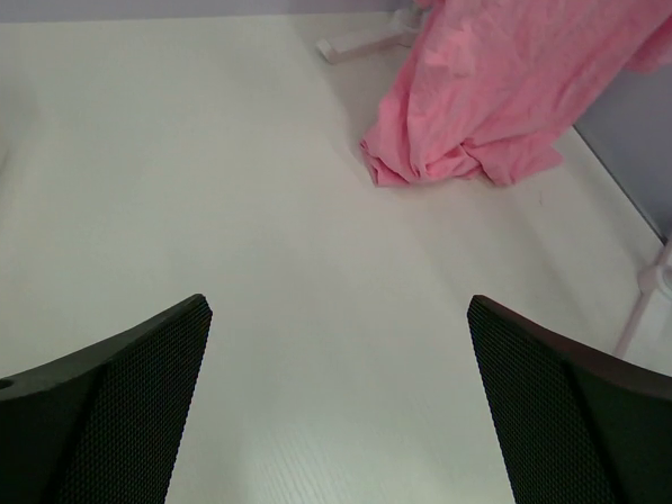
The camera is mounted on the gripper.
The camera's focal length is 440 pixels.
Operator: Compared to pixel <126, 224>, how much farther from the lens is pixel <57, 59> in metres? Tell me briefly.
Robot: by 0.071 meters
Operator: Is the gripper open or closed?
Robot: The gripper is open.
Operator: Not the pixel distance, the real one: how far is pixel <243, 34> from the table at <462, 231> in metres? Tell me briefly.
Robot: My estimate is 0.405 meters.
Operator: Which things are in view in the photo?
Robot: A pink cloth, a white surface, white fixtures at the edges, and two black gripper fingers.
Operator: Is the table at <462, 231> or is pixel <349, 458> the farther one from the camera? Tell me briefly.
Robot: The table at <462, 231> sits farther back.
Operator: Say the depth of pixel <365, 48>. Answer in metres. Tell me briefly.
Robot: Approximately 0.650 meters.
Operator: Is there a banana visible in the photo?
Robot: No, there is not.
